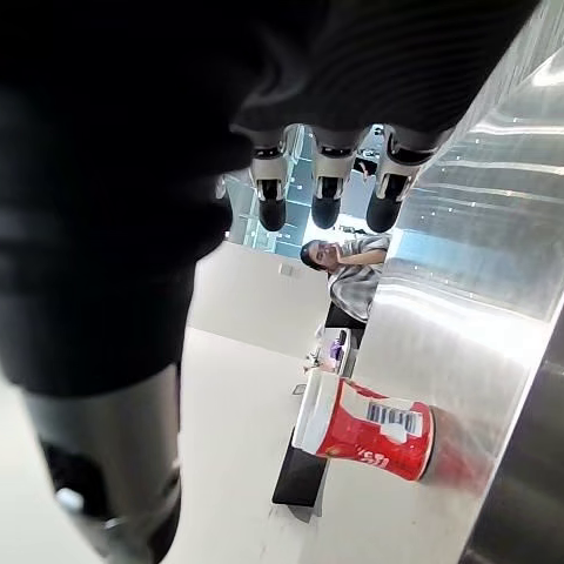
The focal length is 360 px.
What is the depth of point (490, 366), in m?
0.20
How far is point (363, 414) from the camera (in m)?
0.24
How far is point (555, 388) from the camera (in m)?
0.13
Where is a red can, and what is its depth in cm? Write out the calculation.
Location: (350, 422)
Edge pixels: (301, 408), (431, 443)
Apparent size = sqrt((431 - 301)^2 + (443 - 408)^2) = 135 px
Real size ≈ 9.1 cm
Distance = focal length * real size / apparent size = 360 * 9.1 / 135 = 24.3 cm
